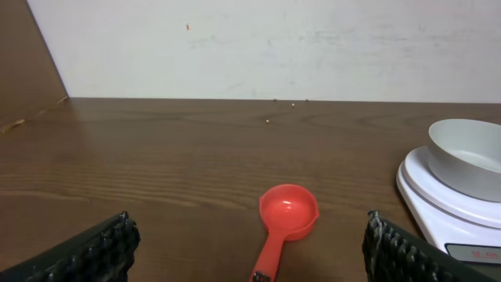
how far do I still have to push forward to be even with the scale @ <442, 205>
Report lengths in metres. 0.15 m
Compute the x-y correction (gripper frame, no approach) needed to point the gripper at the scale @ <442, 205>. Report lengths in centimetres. right 21 cm and down 11 cm
